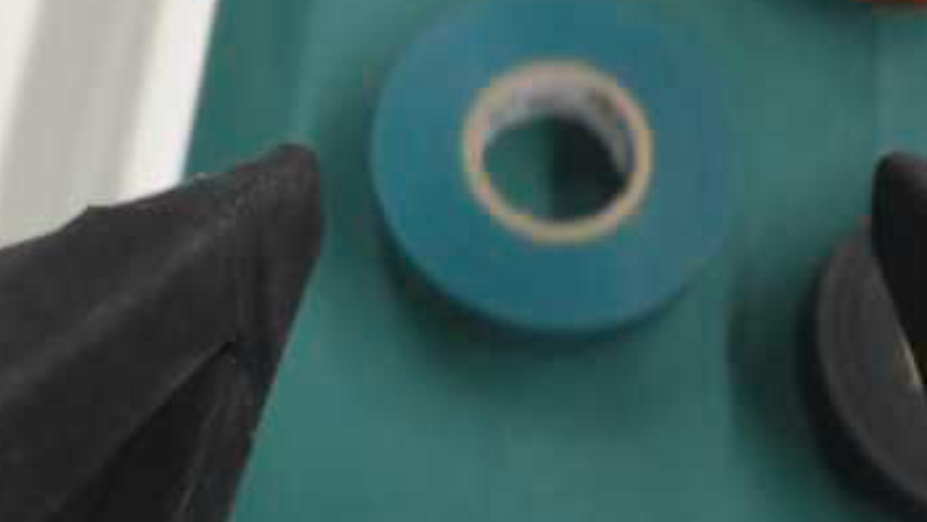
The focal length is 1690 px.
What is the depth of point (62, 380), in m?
0.105
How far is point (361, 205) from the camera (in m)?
0.335
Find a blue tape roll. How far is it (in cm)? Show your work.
Location: (512, 56)
Edge pixels: (372, 162), (734, 162)
Size in pixels = 734 - 372 = 362 px
Actual size ~ 7.1 cm
Depth = focal length * actual size / size in pixels = 1690 * 7.1 / 362 = 33.1 cm
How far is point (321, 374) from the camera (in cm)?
31.9
